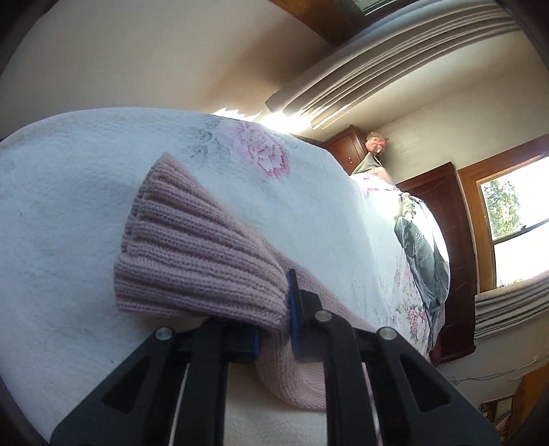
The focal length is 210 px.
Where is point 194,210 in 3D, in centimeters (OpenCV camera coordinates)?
(-3.3, -0.6, 8.0)

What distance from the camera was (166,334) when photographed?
64 millimetres

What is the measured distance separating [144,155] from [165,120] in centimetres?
4.5

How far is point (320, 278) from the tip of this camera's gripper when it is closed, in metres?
0.105

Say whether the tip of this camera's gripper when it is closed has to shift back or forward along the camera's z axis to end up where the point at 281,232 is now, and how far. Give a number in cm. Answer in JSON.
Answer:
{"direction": "forward", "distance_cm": 6.8}

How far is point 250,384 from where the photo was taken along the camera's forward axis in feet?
0.405

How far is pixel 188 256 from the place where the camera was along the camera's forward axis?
7.7cm

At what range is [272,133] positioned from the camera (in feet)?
0.816

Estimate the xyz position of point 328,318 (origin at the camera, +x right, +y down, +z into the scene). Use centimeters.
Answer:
(2.0, 3.6, 7.4)

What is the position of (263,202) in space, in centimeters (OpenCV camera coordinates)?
(-1.1, -2.1, 19.4)

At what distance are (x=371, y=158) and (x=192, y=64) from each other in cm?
131.7

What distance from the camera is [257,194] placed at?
7.53 inches

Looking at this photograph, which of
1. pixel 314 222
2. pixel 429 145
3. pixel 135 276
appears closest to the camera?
pixel 135 276

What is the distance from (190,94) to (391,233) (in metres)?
1.029

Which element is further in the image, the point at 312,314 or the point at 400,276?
the point at 400,276

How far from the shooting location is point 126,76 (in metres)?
0.432

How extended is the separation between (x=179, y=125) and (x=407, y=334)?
1.110m

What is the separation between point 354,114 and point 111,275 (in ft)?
5.170

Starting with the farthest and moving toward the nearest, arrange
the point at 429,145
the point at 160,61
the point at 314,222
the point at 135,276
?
the point at 429,145 > the point at 160,61 > the point at 314,222 > the point at 135,276

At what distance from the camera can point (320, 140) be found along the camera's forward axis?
1.617 metres

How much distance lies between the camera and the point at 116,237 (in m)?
0.102

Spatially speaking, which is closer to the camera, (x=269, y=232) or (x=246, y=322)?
(x=246, y=322)

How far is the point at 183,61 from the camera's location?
49.2 centimetres

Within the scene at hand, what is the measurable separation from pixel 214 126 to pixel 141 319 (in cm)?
17.5

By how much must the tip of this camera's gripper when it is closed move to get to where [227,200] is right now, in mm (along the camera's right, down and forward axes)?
(-39, -55, 38)

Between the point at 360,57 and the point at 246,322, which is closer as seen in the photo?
the point at 246,322

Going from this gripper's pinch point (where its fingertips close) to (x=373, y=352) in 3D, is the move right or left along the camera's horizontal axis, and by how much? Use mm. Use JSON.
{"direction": "right", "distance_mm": 37}
